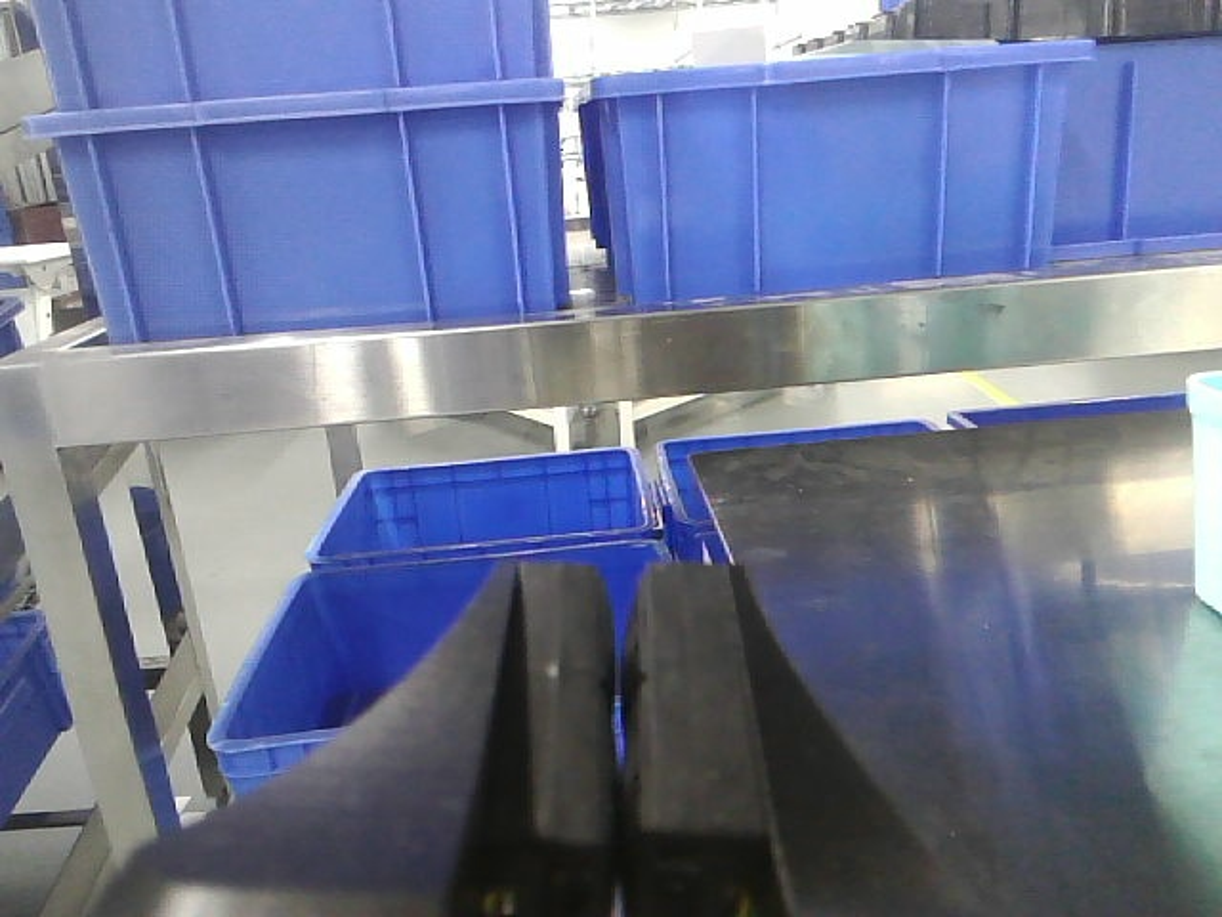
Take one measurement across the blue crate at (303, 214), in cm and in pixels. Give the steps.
Real size ≈ 32.6 cm
Edges: (82, 230), (561, 196)
Size in the image = √((561 - 82)² + (230 - 196)²) = 480 px
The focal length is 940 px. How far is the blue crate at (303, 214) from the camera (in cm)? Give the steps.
Distance from the camera = focal length × real size / size in the image = 940 × 32.6 / 480 = 63.8 cm
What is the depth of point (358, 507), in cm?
132.4
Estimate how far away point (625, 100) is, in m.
0.65
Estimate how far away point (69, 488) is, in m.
0.64
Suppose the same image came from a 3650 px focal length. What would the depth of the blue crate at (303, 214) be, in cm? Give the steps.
Distance from the camera = focal length × real size / size in the image = 3650 × 32.6 / 480 = 247.9 cm
